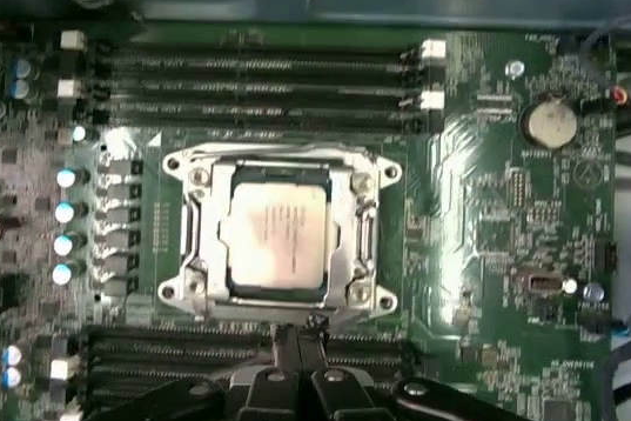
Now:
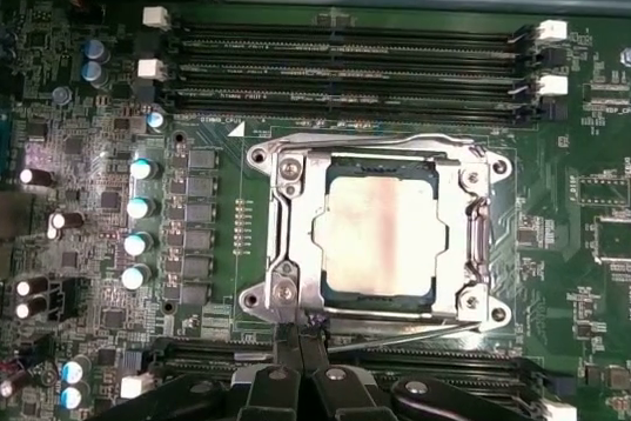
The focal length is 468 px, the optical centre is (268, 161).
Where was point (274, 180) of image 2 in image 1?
[186, 186]
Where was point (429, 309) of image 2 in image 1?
[322, 299]
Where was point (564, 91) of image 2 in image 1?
[441, 105]
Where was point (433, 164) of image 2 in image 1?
[327, 170]
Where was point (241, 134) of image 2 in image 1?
[158, 144]
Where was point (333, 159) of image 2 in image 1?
[238, 167]
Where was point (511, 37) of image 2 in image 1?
[403, 51]
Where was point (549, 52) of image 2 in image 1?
[428, 70]
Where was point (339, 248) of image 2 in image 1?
[242, 247]
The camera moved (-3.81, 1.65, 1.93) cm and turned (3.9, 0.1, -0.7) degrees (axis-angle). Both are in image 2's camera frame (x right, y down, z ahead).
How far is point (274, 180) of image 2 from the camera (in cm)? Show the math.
Same point in image 1: (186, 186)
Lens distortion: small
Corrected for the turn = (186, 186) rotated by (-3.9, -0.1, 0.7) degrees = (184, 217)
Parallax in x = 184 - 274 = -90 px
Pixels from centre = 184 - 268 = -84 px
Depth = (focal length * move right - pixels from centre * move ahead) / parallax = (468 * (-3.81) - (-84) * 1.93) / (-90) = (-1783.08 - (-162.12)) / (-90) = -1620.96 / (-90) = 18.0 cm
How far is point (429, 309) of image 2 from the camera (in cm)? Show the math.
Same point in image 1: (322, 299)
Lens distortion: small
Corrected for the turn = (322, 299) rotated by (-3.9, -0.1, 0.7) degrees = (320, 335)
Parallax in x = 320 - 429 = -109 px
Pixels from centre = 320 - 268 = 52 px
Depth = (focal length * move right - pixels from centre * move ahead) / parallax = (468 * (-3.81) - 52 * 1.93) / (-109) = (-1783.08 - 100.36) / (-109) = -1883.44 / (-109) = 17.3 cm
